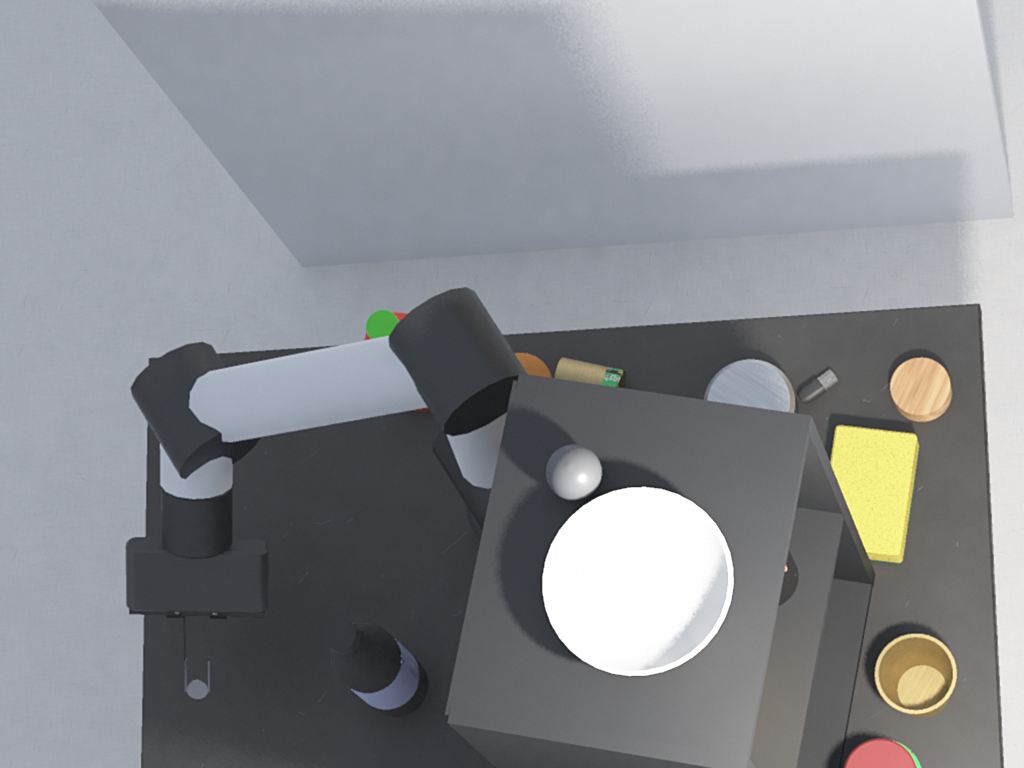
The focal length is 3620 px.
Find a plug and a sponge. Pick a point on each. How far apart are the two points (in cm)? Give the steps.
Plug: at (816, 387), depth: about 334.2 cm
Sponge: at (877, 486), depth: about 327.8 cm
Gap in the image plane: about 10.3 cm
Depth gap = 334.2 - 327.8 = 6.4 cm
Total distance = sqrt(gap in the image plane^2 + depth gap^2) = sqrt(10.3^2 + 6.4^2) = 12.1 cm
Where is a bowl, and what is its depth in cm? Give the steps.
Pixel: (637, 581)
Edge pixels: (543, 581), (732, 581)
Apparent span = 732 - 543 = 189 px
Physical span: about 14.5 cm
Distance = focal length * physical span / apparent span = 3620 * 14.5 / 189 = 277.7 cm
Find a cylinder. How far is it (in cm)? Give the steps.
Pixel: (921, 389)
Edge pixels: (911, 359), (931, 419)
Apparent span = sqrt((931 - 911)^2 + (419 - 359)^2) = 63 px
Physical span: about 5.9 cm
Distance = focal length * physical span / apparent span = 3620 * 5.9 / 63 = 339.0 cm
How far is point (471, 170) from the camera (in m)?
3.877
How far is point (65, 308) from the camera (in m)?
4.231
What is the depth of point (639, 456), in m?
2.799
